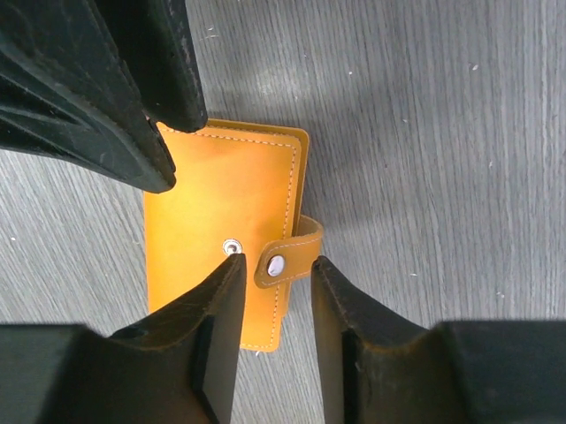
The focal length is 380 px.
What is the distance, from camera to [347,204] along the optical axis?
0.189 meters

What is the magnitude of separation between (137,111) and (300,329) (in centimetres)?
16.5

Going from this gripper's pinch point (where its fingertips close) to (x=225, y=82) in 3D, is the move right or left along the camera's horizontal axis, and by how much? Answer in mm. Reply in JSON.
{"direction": "left", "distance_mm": 23}

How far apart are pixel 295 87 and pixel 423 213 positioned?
8.6 centimetres

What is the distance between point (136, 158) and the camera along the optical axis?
97 mm

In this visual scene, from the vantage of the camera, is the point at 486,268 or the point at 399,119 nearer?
the point at 399,119

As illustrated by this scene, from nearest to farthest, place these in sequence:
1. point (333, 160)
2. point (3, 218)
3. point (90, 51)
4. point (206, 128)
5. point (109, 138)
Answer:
point (90, 51), point (109, 138), point (206, 128), point (333, 160), point (3, 218)

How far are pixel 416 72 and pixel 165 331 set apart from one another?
0.148 meters

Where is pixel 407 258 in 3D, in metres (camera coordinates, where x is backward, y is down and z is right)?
(-0.197, 0.024, 0.064)

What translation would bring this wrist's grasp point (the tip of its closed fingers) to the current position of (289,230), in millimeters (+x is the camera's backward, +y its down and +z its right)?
(-17, -12, 6)

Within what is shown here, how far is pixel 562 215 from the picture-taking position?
0.183 meters

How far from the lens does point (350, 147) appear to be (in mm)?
179

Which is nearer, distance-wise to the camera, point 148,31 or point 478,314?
point 148,31

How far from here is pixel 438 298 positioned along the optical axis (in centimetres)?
20.3

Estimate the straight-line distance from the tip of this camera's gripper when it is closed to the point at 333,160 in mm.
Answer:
61

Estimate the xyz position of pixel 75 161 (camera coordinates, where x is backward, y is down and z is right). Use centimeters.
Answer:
(-10.6, -1.4, -5.8)

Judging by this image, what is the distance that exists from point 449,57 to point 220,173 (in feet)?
0.357

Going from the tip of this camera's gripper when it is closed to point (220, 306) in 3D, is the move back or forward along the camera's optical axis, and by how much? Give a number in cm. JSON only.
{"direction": "back", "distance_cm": 5.7}

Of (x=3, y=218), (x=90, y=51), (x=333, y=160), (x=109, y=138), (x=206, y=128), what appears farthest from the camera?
(x=3, y=218)

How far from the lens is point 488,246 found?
0.627ft

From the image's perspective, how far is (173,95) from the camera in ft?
0.360

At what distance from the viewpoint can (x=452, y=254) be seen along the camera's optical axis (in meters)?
0.194

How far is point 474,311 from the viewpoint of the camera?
205 mm

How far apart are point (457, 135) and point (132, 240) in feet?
0.560

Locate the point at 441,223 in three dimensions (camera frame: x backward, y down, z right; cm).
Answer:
(-18.9, 0.6, 7.9)

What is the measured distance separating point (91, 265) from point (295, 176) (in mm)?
132

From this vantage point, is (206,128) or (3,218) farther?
(3,218)
